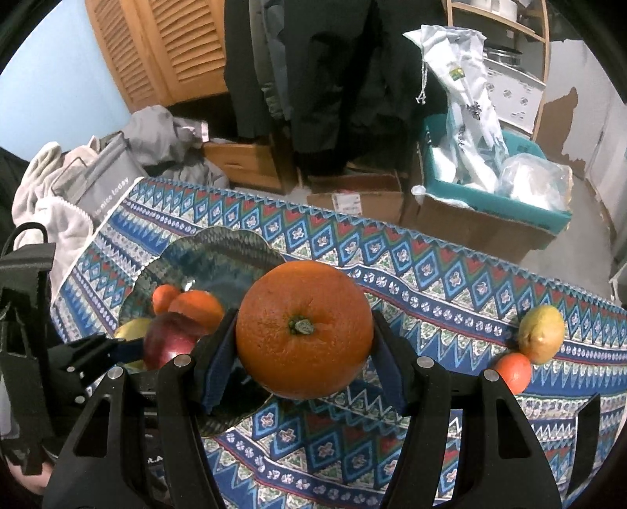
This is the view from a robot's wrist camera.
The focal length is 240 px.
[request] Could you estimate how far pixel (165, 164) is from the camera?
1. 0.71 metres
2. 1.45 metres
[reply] 1
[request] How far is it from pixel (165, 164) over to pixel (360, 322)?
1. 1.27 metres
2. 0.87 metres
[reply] 2
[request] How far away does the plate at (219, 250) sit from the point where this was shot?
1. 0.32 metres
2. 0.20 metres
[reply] 1
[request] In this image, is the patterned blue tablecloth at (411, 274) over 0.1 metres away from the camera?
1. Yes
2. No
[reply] 1
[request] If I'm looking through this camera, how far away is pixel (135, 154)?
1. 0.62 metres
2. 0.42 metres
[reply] 1
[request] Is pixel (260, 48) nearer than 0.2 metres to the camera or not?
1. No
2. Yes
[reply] 1
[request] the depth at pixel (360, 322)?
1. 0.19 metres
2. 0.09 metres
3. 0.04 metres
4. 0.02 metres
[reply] 2
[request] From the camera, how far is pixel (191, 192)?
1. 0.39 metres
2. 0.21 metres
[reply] 1
